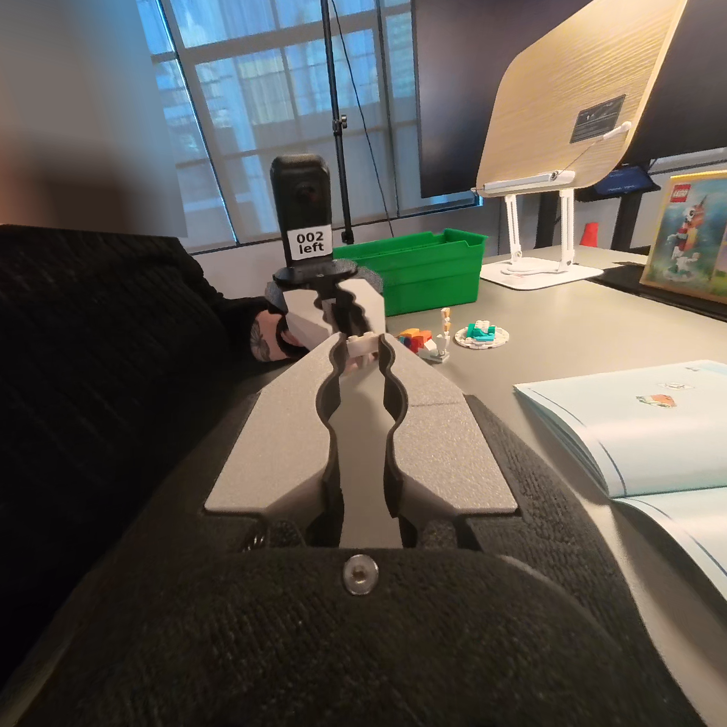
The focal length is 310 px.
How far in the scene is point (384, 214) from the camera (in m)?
2.814

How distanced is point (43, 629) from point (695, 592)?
32.3 centimetres

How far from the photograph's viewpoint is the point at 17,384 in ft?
0.552

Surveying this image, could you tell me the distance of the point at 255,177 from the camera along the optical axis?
8.777 ft

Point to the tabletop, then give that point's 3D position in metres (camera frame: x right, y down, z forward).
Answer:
(551, 314), at (0.258, -0.067, 0.420)

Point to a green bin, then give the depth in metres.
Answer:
(425, 271), 0.471 metres

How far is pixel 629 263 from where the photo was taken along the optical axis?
57.2 centimetres

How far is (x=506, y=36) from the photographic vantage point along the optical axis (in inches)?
46.61

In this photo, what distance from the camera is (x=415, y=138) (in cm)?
257.4

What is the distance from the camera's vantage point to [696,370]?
26.0cm

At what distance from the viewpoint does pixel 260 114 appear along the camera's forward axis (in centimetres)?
248.1

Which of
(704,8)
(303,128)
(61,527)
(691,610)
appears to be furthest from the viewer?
(303,128)

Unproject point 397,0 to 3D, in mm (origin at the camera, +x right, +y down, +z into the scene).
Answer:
(247, -2617, 2199)

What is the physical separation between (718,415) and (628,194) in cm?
168.4

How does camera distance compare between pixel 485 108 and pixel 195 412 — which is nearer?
pixel 195 412

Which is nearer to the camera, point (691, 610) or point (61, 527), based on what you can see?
point (691, 610)

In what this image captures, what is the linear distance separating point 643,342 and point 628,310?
9.6 cm

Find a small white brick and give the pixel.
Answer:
[361,343]

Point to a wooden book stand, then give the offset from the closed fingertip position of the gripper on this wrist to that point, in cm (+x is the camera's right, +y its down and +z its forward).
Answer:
[570, 118], offset (31.3, -35.6, 30.7)

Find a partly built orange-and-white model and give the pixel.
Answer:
(423, 342)

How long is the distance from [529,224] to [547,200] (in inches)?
45.53

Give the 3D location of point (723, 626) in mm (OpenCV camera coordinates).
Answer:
(145, 106, 123)
